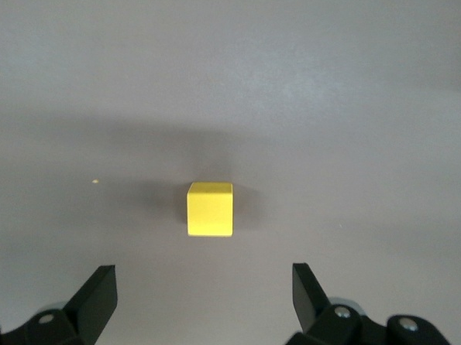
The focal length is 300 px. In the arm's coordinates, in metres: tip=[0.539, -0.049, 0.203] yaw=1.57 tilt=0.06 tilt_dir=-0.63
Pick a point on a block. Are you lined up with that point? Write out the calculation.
Block: pixel (209, 209)
Spot straight below the gripper: (217, 193)
Gap right in the image ≈ -0.009 m
Gap up in the image ≈ -0.016 m
Image right, in the arm's axes = (cos(yaw), sin(yaw)) = (cos(1.57), sin(1.57)) = (0.001, 1.000)
Image up, in the arm's axes = (-sin(yaw), cos(yaw)) = (-1.000, 0.001)
Move = gap right × image right + gap up × image up = -0.009 × (0.001, 1.000) + (-0.016) × (-1.000, 0.001) = (0.016, -0.009) m
New position = tip + move = (0.539, -0.049) + (0.016, -0.009) = (0.555, -0.058) m
Distance to move = √(0.016² + (-0.009)²) = 0.018 m
Lined up (within 0.02 m)? 0.018 < 0.02, so yes
